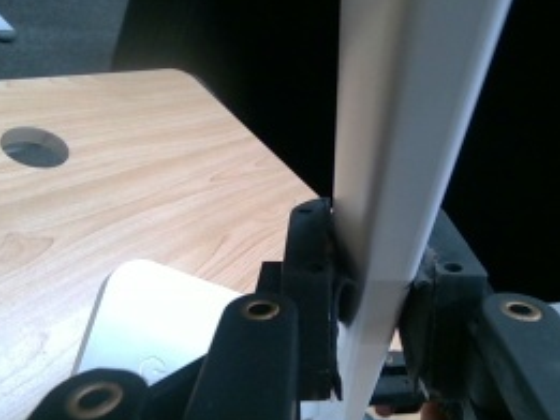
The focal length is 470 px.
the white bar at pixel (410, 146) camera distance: 6 centimetres
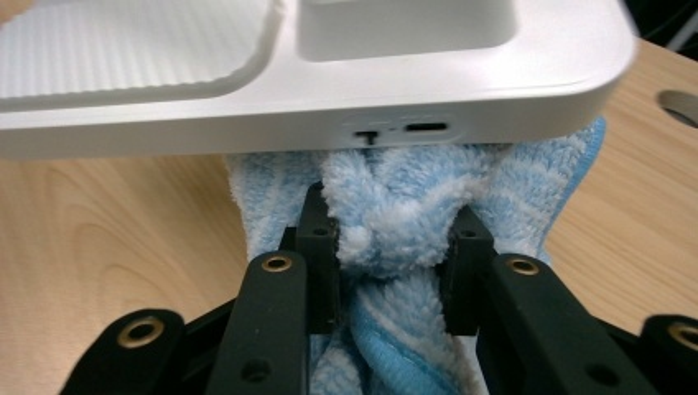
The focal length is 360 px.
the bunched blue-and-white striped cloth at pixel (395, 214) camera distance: 8 centimetres
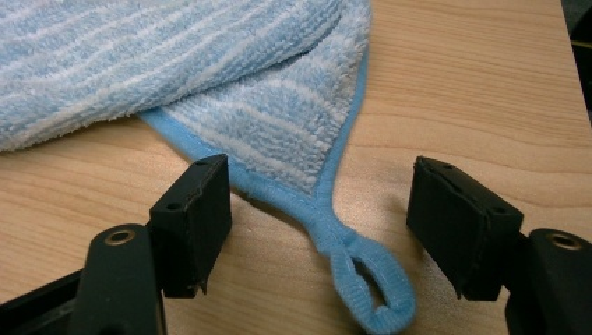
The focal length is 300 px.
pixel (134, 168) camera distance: 11 centimetres
